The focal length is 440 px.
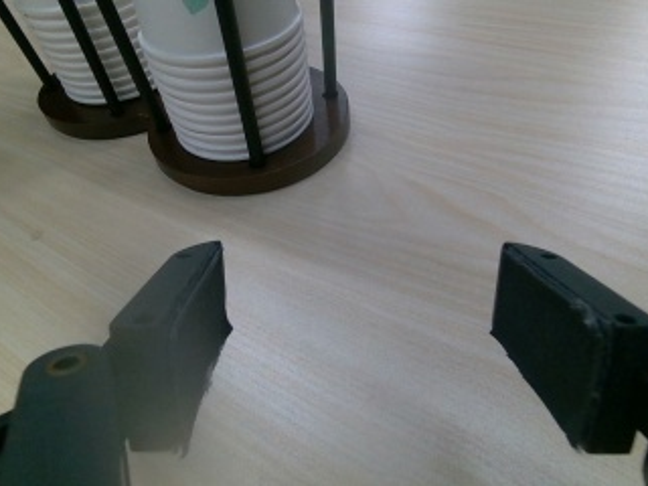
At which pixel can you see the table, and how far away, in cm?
(458, 152), 21.6 cm

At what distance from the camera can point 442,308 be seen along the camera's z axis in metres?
0.161

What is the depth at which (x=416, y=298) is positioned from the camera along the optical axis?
16.5cm

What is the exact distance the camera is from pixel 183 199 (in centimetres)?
21.1

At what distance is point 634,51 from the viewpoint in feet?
0.858

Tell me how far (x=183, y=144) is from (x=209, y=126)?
0.029 m

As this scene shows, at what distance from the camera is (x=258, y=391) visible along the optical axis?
5.79 inches

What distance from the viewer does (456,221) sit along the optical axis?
0.616ft

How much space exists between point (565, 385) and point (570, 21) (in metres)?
0.302

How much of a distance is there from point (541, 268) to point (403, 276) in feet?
0.283

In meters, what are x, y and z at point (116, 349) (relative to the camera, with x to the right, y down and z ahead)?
(-0.031, 0.016, 0.066)

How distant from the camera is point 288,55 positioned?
0.609 ft

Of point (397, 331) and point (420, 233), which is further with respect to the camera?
point (420, 233)

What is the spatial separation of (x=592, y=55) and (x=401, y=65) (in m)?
0.113

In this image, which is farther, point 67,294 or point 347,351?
point 67,294

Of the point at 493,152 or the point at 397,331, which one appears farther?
the point at 493,152

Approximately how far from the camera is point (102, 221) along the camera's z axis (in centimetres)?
20.6

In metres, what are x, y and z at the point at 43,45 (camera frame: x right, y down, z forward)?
(-0.150, -0.106, 0.233)
